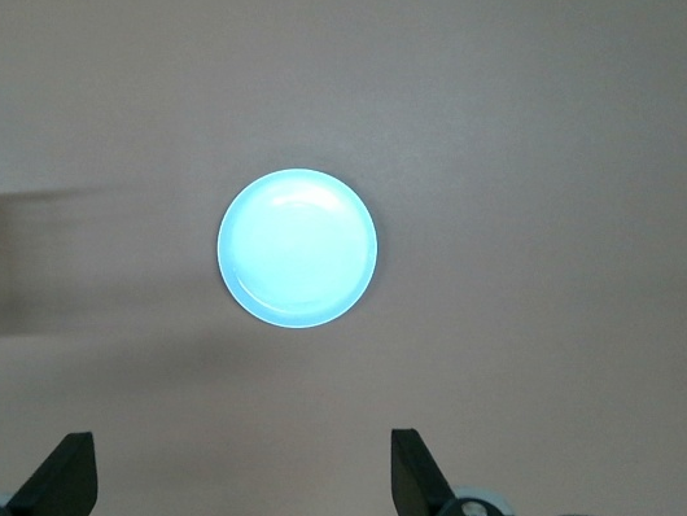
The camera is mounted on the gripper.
[INFO] fingertip-to-plate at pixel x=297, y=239 displacement (centimetres; positive means right and down and forward): (4, -3, 44)
